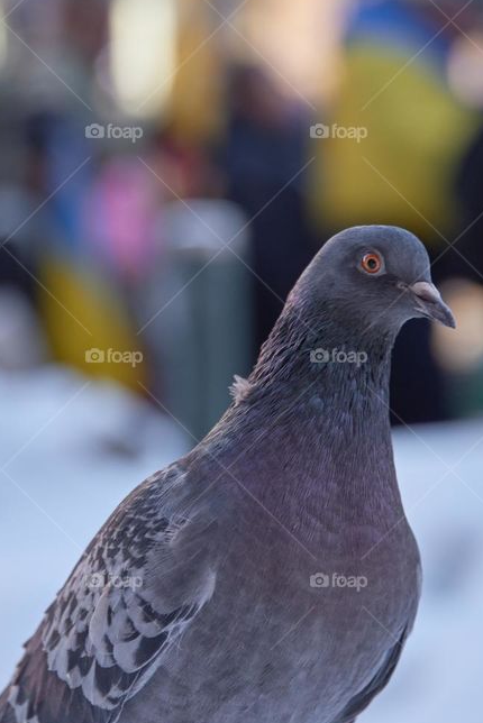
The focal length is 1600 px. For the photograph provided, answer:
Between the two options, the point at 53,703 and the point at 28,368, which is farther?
the point at 28,368

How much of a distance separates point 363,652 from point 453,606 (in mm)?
1610

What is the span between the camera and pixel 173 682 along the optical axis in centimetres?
203

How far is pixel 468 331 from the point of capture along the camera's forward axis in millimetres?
7885

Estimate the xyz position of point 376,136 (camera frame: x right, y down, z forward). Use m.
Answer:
(0.52, -0.87, 6.17)

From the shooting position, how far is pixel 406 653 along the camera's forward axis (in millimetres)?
3363

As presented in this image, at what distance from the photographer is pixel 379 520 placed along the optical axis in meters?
1.89

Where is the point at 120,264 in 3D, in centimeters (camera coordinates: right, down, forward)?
(-59, -48, 783)

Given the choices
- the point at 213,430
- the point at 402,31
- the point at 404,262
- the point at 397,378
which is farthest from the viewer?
the point at 402,31

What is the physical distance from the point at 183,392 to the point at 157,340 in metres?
1.03

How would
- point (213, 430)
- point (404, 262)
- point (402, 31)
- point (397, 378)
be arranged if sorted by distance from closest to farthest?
point (404, 262) < point (213, 430) < point (397, 378) < point (402, 31)

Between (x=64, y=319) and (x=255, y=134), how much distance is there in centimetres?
128

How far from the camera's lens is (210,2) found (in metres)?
7.53

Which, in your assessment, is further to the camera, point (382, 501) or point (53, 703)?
point (53, 703)

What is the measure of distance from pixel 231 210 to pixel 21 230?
3.84 ft

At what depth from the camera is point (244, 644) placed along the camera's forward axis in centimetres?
195

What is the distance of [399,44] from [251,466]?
4.97 metres

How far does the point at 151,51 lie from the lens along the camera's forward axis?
17.4 metres

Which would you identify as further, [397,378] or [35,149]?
[35,149]

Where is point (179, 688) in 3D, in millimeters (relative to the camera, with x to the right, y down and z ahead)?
(-78, 408, 2016)

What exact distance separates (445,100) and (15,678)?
449 cm

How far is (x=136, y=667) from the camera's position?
82.7 inches

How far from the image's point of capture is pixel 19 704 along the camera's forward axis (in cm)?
233
